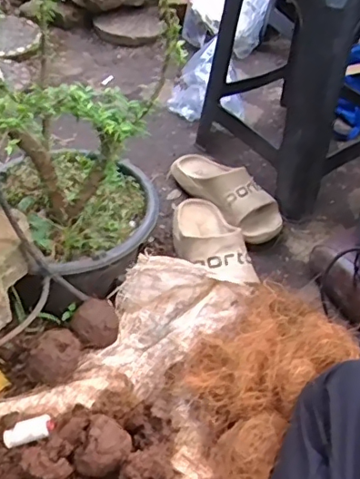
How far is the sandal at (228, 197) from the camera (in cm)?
102.5
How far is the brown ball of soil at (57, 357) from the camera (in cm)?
69.3
